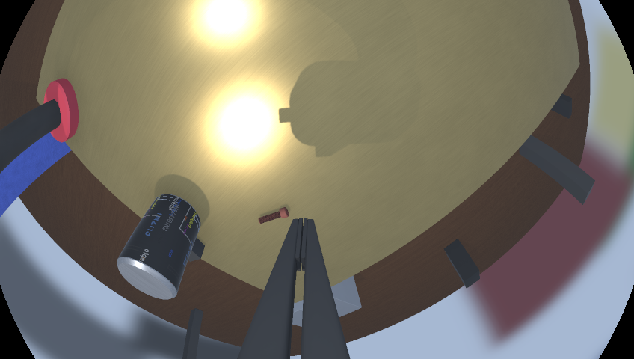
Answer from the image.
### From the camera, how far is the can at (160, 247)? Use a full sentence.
From the lens, the can at (160, 247) is about 6.1 inches away.

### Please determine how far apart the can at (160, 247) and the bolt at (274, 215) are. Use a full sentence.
The direct distance between the can at (160, 247) and the bolt at (274, 215) works out to 5.3 inches.

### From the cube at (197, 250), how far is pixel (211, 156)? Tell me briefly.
The cube at (197, 250) and pixel (211, 156) are 5.7 inches apart.

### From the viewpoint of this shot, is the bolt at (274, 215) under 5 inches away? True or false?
false

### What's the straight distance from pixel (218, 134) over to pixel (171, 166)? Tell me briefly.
The distance of pixel (218, 134) from pixel (171, 166) is about 3.0 inches.

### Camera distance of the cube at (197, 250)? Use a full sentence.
Looking through the camera, the cube at (197, 250) is about 9.7 inches away.

